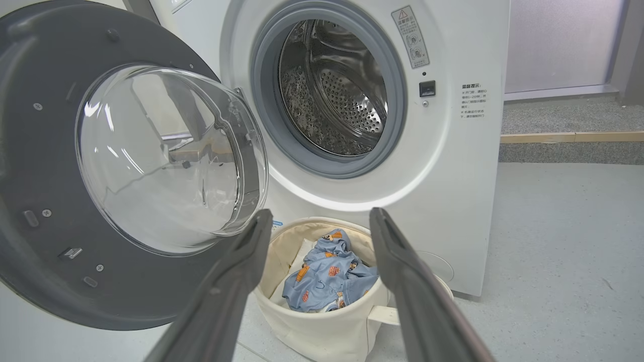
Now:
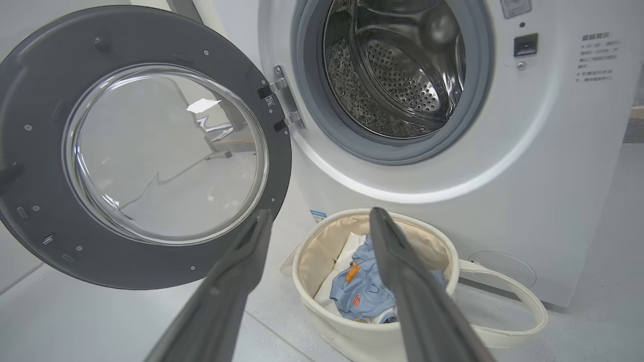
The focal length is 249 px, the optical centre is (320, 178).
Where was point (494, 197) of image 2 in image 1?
[415, 204]
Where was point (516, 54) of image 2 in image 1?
[421, 95]
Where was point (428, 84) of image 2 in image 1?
[373, 110]
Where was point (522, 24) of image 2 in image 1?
[424, 73]
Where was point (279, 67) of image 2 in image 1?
[239, 88]
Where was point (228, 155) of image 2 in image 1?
[186, 165]
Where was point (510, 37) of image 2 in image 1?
[416, 82]
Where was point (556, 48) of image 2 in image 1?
[447, 93]
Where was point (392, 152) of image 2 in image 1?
[338, 167]
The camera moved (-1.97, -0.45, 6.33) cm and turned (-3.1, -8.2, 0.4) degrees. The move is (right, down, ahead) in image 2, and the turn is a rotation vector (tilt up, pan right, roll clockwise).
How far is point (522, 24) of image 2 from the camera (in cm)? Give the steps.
Same point in image 1: (424, 73)
Lens distortion: too large to triangulate
Depth ≈ 24.7 cm
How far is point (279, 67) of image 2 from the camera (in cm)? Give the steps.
Same point in image 1: (239, 88)
Lens distortion: small
With the camera's turn undone = (239, 88) rotated by (3.1, 8.2, -0.4) degrees = (275, 76)
Disparity in y = 76 - 67 = 9 px, too small to triangulate
Depth ≈ 47.9 cm
